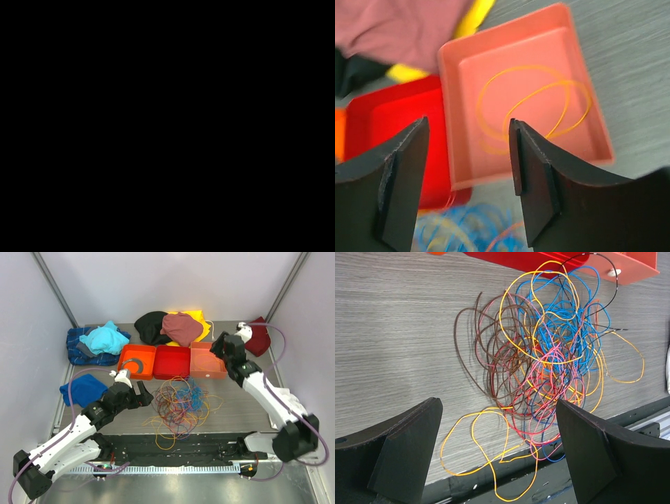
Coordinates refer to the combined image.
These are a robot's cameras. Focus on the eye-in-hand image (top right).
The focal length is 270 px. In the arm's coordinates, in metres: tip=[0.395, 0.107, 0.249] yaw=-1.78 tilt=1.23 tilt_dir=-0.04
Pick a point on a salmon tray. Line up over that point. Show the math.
Salmon tray: pixel (521, 47)
Where the gripper would land: (548, 160)
Gap right in the picture ≈ -0.024 m
Gap up in the picture ≈ 0.163 m
Picture right, in the arm's axes = (cos(yaw), sin(yaw)) = (cos(-1.78), sin(-1.78)) = (-0.208, -0.978)
Picture up, in the arm's axes = (-sin(yaw), cos(yaw)) = (0.978, -0.208)
Move = gap right × picture right + gap up × picture up = -0.024 × (-0.208, -0.978) + 0.163 × (0.978, -0.208) = (0.164, -0.010) m
Target = tip + move = (0.395, 0.107) + (0.164, -0.010) = (0.559, 0.097) m
Length of the move = √(0.164² + (-0.010)²) = 0.164 m
Lined up before moving (within 0.02 m)? 0.164 ≥ 0.02, so no
